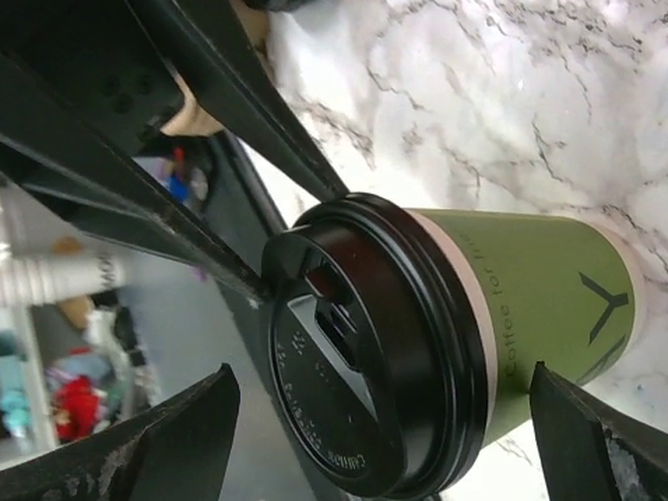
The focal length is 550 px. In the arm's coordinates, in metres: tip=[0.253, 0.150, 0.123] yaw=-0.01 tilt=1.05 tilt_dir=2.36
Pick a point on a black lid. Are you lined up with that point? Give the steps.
Black lid: pixel (378, 356)
Spot straight below the gripper: (382, 386)
Error right in the picture ≈ 0.015 m
Error up in the picture ≈ 0.014 m
Picture right, in the arm's axes = (cos(yaw), sin(yaw)) = (cos(-0.01), sin(-0.01)) = (1.000, -0.010)
Picture up, in the arm's axes = (-sin(yaw), cos(yaw)) = (0.010, 1.000)
Move = error right × picture right + error up × picture up = 0.015 × (1.000, -0.010) + 0.014 × (0.010, 1.000) = (0.015, 0.014) m
Goal = tip + move = (0.253, 0.150) + (0.015, 0.014) = (0.268, 0.164) m
Length of the move = √(0.015² + 0.014²) = 0.021 m
Lined up (within 0.02 m)? 0.021 ≥ 0.02, so no
